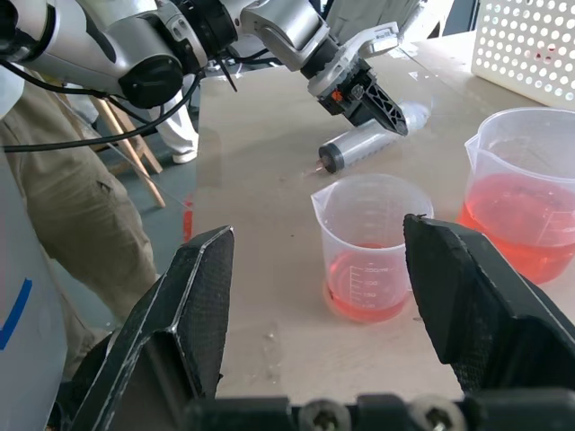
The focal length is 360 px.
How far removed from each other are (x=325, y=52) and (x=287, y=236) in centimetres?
19.3

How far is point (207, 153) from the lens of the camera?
1.549 feet

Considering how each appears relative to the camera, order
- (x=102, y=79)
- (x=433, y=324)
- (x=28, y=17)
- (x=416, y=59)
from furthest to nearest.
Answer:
(x=416, y=59), (x=102, y=79), (x=28, y=17), (x=433, y=324)

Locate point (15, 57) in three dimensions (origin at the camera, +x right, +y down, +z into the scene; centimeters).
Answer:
(-21.1, -12.5, 27.2)

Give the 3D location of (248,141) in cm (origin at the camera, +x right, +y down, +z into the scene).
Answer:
(-4.9, -10.2, 48.2)

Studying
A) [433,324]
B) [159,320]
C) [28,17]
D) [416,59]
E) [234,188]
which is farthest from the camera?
[416,59]

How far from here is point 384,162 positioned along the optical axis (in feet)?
1.33

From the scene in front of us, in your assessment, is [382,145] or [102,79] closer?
[102,79]

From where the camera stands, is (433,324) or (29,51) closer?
(433,324)

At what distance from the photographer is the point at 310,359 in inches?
9.88

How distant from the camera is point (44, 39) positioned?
271 mm

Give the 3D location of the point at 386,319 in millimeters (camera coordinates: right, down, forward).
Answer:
(78, 79, 266)

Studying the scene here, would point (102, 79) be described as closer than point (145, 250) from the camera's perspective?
Yes

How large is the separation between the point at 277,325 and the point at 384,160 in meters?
0.24

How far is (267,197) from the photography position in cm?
38.7

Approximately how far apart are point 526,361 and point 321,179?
34.3 cm

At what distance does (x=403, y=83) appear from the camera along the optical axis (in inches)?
22.68

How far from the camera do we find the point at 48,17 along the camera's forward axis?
26.7cm

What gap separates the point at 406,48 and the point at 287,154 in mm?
430

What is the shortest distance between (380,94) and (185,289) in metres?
0.36

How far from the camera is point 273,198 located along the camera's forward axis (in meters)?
0.38

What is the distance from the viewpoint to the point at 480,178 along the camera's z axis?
0.25 metres

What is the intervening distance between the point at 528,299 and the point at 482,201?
0.22 meters
